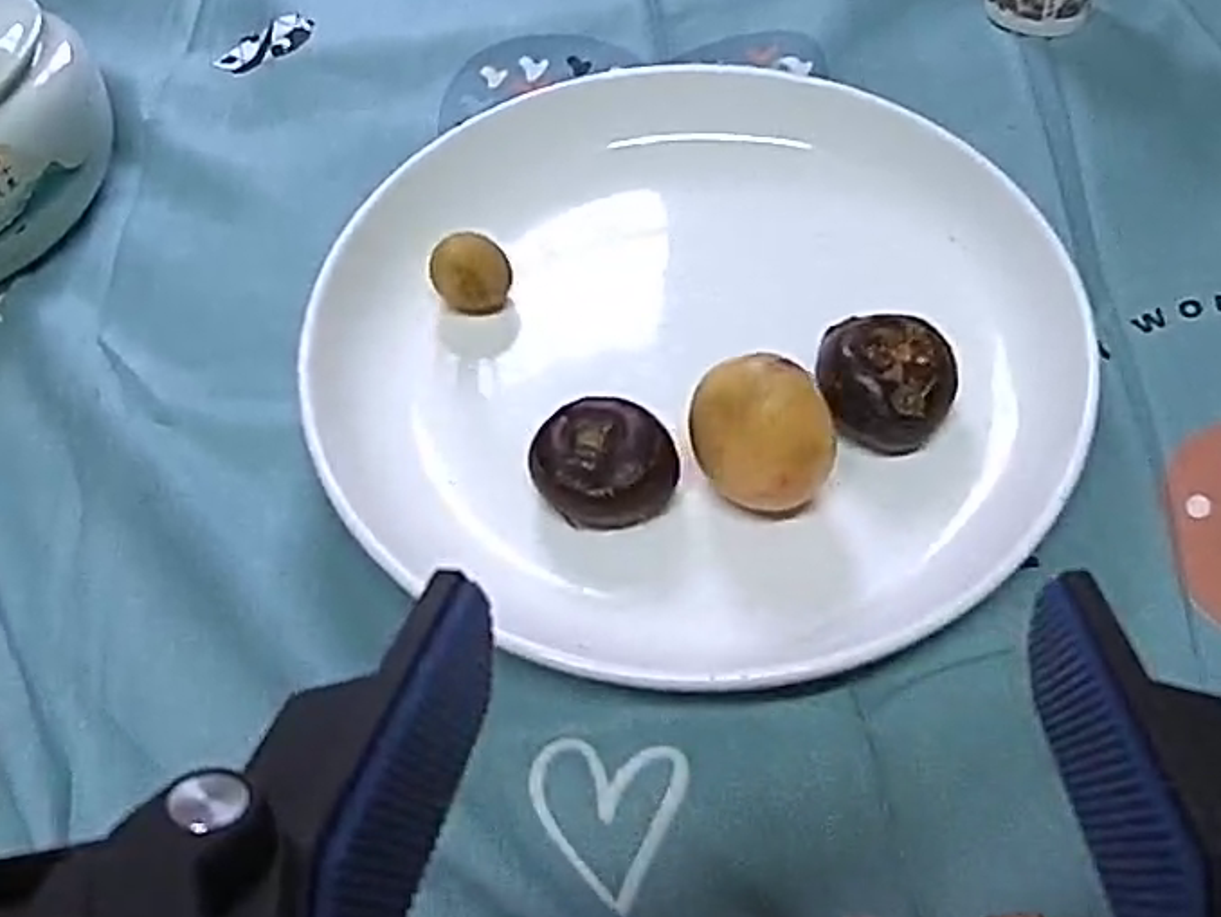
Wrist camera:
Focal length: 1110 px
- Counting sideways only, which of the small yellow-green fruit near (470, 271) or the larger yellow fruit near (762, 433) sits farther from the right side of the frame?
= the small yellow-green fruit
- Suppose a caption reads 'the small yellow-green fruit near (470, 271) appears on the right side of the larger yellow fruit near (762, 433)'. Is the caption in error?
= yes
